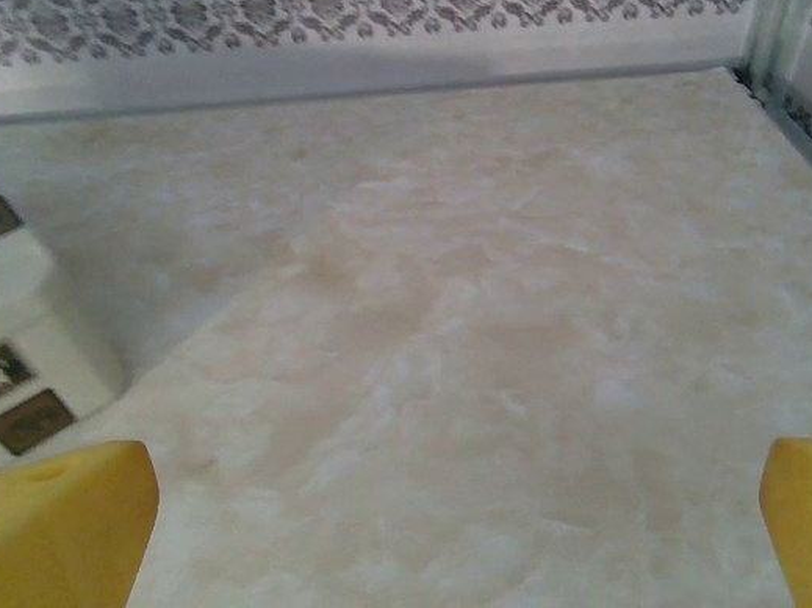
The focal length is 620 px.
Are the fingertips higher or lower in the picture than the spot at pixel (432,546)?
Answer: higher
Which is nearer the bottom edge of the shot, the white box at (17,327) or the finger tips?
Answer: the finger tips
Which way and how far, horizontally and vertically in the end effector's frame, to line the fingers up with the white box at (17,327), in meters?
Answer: 0.184 to the left, 0.072 down
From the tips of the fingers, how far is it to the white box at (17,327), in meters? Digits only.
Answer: 0.246
